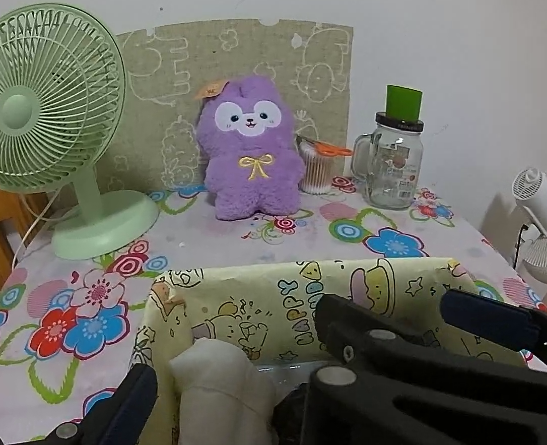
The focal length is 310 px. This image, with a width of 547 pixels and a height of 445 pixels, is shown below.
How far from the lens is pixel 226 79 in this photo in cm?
45.2

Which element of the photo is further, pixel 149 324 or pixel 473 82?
pixel 473 82

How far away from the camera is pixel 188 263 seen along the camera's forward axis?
13.27 inches

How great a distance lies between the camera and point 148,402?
0.087m

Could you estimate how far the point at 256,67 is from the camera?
0.456 metres

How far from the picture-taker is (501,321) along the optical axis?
10.6 cm

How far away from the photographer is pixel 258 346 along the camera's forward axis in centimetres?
19.3

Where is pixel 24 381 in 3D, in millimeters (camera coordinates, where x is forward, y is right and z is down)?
(185, -228, 130)

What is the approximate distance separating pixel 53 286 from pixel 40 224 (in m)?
0.234

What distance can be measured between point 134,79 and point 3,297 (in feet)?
1.216

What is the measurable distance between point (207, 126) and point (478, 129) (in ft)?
1.882

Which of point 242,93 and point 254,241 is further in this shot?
point 242,93

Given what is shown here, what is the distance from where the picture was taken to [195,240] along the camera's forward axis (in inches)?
14.90

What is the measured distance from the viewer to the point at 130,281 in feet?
1.010

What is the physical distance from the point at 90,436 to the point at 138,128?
49.1 cm

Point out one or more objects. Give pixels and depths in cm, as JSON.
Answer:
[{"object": "white cloth roll", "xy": [219, 416], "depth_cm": 12.2}]

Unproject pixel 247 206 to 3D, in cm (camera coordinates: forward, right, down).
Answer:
(40.8, -3.4, -2.1)

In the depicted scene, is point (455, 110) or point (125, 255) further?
point (455, 110)
